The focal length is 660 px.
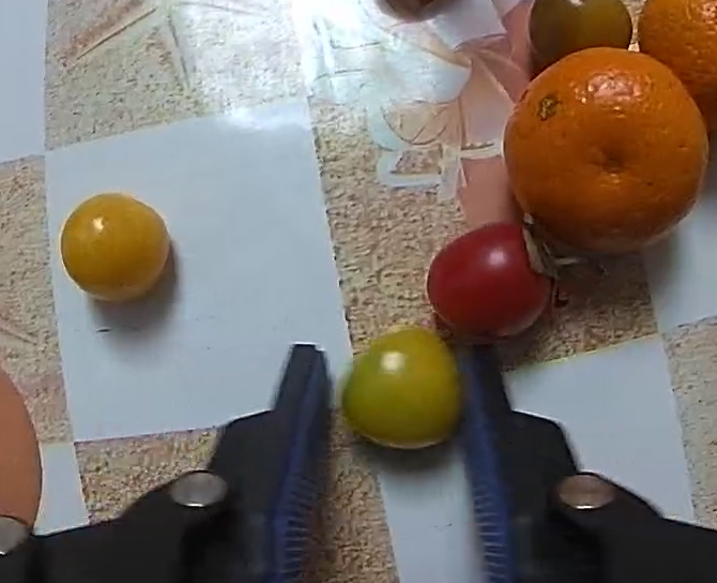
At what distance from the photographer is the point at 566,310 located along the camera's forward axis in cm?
13.1

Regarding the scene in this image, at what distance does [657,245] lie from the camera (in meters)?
0.132

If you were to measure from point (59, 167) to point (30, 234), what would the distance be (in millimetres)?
17

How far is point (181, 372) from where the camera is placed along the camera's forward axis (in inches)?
5.24

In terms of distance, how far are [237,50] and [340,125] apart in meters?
0.031

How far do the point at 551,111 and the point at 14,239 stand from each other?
0.119 m

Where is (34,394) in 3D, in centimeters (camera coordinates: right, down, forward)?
(-7.2, 2.5, 13.4)

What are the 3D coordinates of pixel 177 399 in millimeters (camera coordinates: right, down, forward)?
(-37, 23, 132)

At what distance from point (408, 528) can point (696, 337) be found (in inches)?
2.85

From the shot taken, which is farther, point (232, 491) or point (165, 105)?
point (165, 105)

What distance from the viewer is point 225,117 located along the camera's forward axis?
13.9 cm

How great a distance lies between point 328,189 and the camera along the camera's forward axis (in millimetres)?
136

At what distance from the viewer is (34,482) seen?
0.132 metres

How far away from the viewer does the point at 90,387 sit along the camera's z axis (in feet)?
0.438

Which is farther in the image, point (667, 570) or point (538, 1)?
point (538, 1)

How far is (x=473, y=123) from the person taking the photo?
0.137 m

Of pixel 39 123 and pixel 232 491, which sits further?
pixel 39 123
